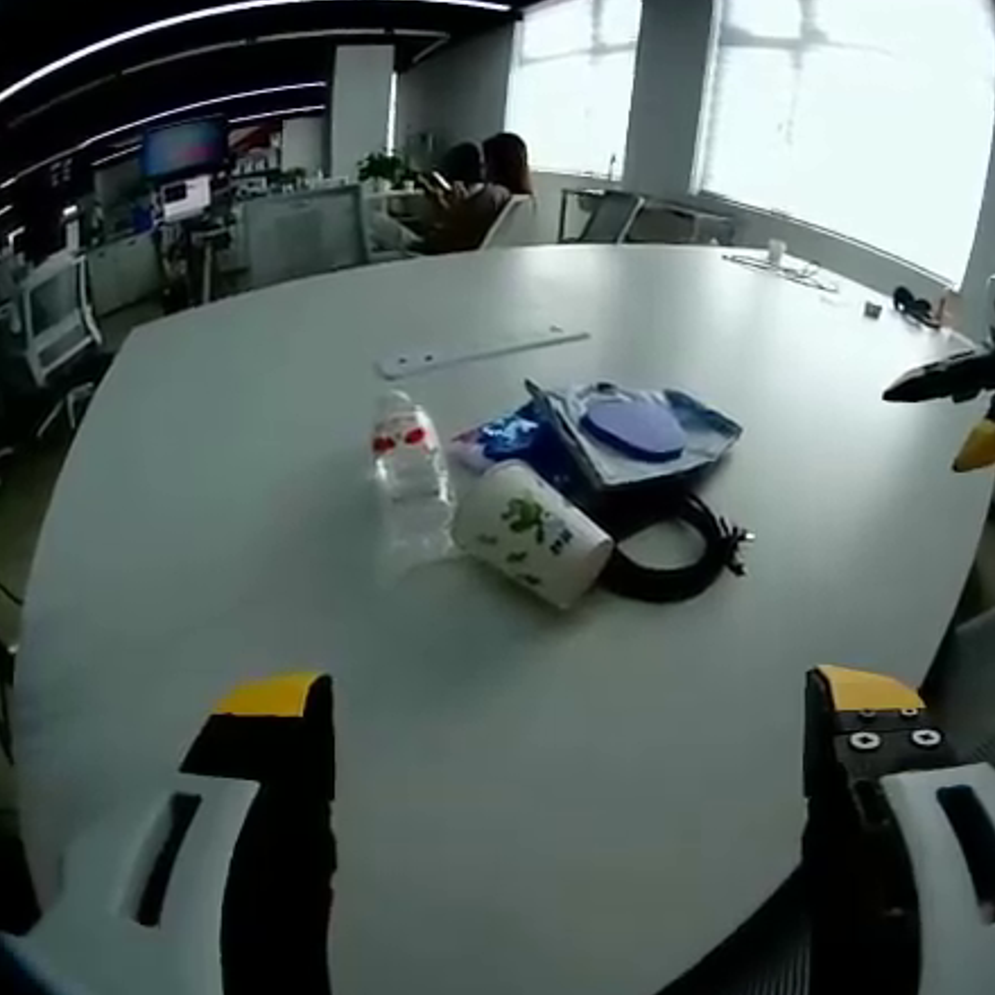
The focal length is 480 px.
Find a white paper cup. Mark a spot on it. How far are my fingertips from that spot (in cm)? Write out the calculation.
Where the fingertips would meet: at (560, 654), depth ≈ 12.4 cm
White paper cup: at (518, 523), depth ≈ 27.4 cm
Forward = object depth - fingertip depth = 27.4 - 12.4 = 15.0 cm
Right of the fingertips ≈ -2.7 cm
Down from the fingertips ≈ -2.0 cm
Distance = √(forward² + right² + down²) = √(15.0² + (-2.7)² + (-2.0)²) = 15.4 cm
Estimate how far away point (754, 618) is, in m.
0.296
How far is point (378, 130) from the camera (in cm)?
430.2
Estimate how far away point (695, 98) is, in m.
2.285
